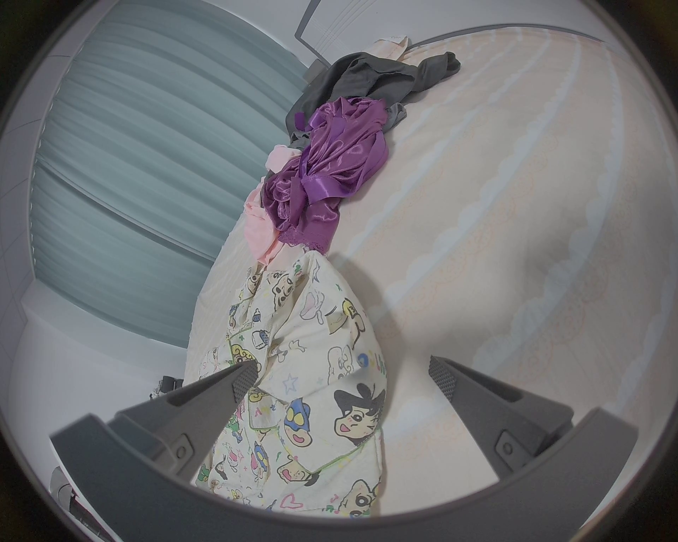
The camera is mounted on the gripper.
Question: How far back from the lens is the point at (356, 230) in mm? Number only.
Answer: 205

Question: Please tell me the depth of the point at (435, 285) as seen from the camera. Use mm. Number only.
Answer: 121

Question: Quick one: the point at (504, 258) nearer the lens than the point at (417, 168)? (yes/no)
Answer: yes

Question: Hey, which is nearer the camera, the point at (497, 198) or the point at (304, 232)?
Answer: point at (497, 198)

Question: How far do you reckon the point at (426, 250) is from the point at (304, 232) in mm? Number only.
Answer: 170

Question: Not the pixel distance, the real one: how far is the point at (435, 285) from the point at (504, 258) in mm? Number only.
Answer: 51

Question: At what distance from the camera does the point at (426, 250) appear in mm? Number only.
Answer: 136

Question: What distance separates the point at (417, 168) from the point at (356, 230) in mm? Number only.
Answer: 97

